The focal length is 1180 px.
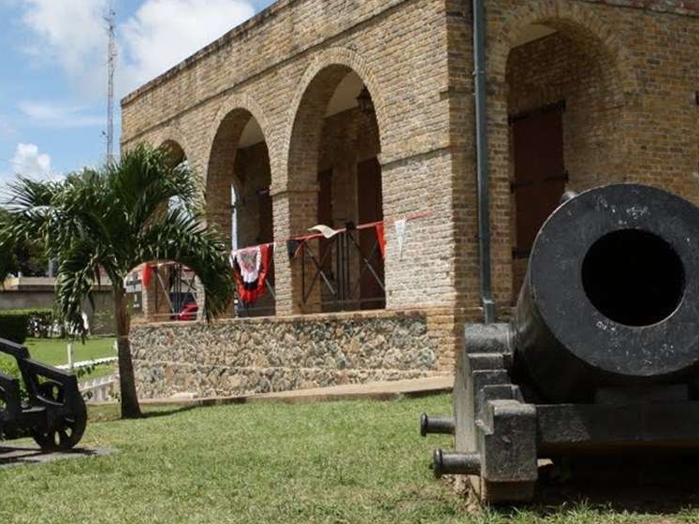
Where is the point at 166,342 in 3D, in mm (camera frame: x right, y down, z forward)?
(-3070, 1353, 19837)

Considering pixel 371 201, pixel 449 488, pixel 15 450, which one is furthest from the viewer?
pixel 371 201

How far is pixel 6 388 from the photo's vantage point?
7.90m

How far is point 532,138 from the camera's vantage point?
49.4 feet

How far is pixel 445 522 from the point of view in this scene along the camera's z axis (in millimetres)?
4786

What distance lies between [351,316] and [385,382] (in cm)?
142

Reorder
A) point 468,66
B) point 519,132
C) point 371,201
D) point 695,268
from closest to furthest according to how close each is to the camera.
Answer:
point 695,268
point 468,66
point 519,132
point 371,201

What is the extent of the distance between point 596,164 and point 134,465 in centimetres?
823

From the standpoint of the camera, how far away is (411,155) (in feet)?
44.1

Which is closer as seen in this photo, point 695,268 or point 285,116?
point 695,268

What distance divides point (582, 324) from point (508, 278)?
27.7 ft

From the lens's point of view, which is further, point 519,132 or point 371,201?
point 371,201

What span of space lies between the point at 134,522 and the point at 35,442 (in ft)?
14.2

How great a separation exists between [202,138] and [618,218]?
15.5m

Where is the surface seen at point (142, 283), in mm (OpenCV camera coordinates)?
(-3864, 392, 22103)

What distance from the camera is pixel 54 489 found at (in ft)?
21.2

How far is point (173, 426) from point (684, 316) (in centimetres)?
683

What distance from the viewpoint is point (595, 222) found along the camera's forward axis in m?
4.63

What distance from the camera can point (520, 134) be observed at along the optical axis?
601 inches

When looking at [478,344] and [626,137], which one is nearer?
[478,344]

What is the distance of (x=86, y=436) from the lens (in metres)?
10.2

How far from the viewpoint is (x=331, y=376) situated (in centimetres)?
1468

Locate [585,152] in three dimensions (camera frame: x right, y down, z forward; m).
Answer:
(2.83, -1.32, 14.16)
